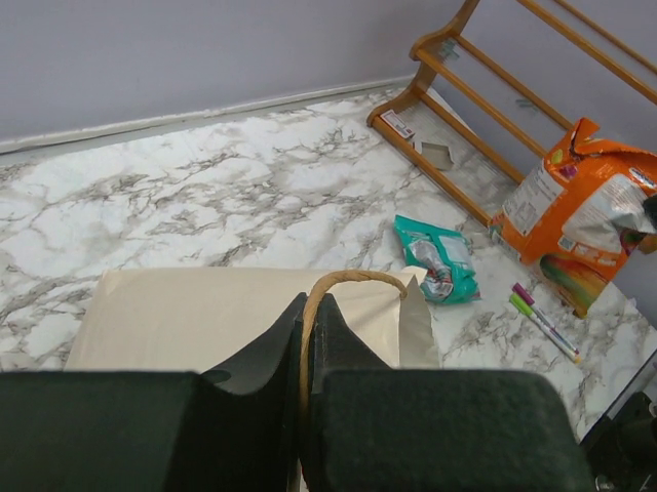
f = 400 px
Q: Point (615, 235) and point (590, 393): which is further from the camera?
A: point (590, 393)
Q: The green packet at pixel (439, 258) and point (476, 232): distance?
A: roughly 16.1 centimeters
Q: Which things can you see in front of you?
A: I can see a teal packet, an orange bag, some pens, a wooden rack and a cream sheet or bag.
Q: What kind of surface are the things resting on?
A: A white and grey marble-patterned surface
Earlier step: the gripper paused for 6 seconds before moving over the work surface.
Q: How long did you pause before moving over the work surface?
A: 6 seconds
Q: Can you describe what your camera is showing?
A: My dark gripper is over a cream sheet or bag with a tan cord-like loop, with packaging, pens and a wooden rack nearby against a pale wall.
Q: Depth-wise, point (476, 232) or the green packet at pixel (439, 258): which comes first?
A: the green packet at pixel (439, 258)
